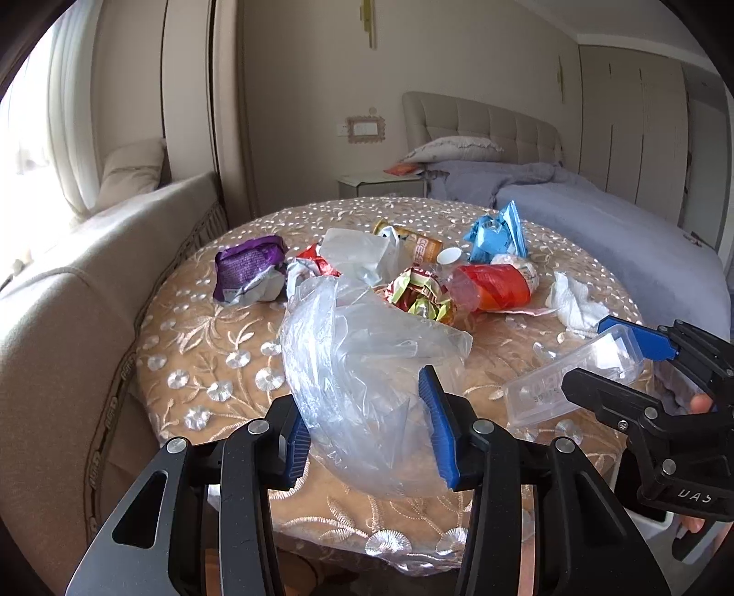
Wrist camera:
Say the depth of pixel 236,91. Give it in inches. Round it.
33in, roughly.

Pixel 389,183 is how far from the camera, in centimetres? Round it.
Maybe 157cm.

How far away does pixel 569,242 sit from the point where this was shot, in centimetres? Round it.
About 47cm.

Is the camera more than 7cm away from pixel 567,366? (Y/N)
Y

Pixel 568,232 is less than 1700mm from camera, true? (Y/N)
Y

